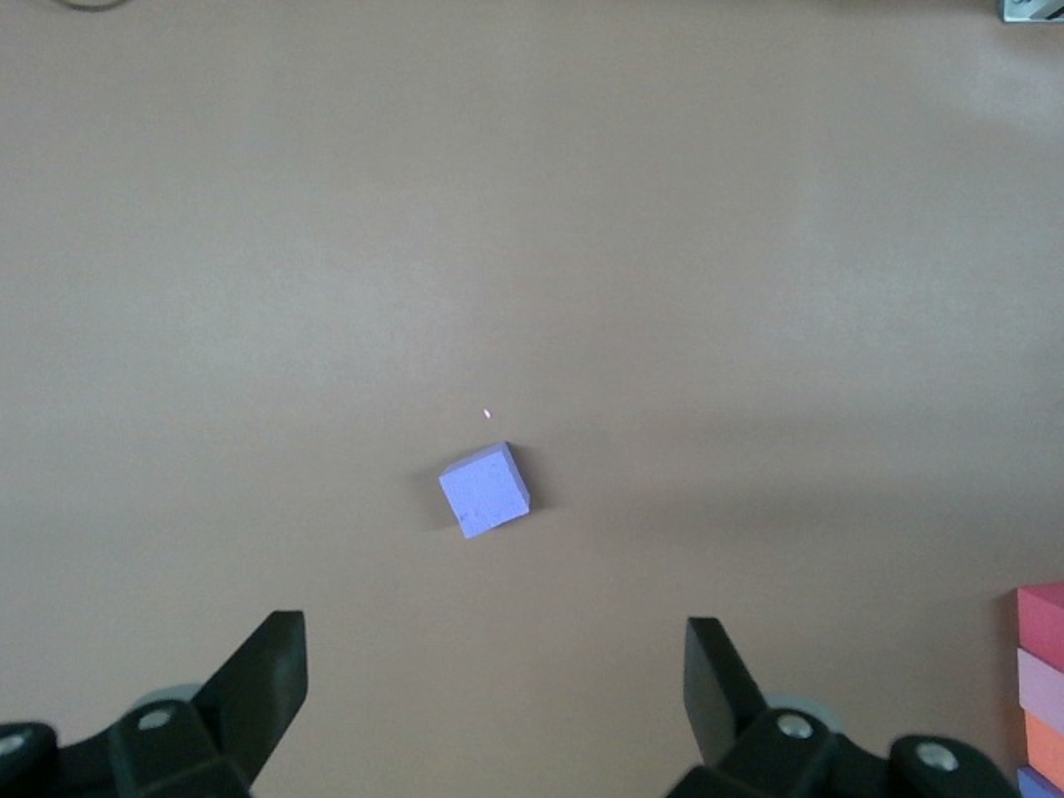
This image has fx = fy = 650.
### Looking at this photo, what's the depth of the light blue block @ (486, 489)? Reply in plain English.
The photo places the light blue block @ (486, 489) at a depth of 0.564m.

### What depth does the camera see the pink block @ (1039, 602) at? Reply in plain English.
The estimated depth of the pink block @ (1039, 602) from the camera is 0.610m.

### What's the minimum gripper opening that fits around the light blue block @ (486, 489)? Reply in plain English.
Side to side, the width of the light blue block @ (486, 489) is about 0.065m.

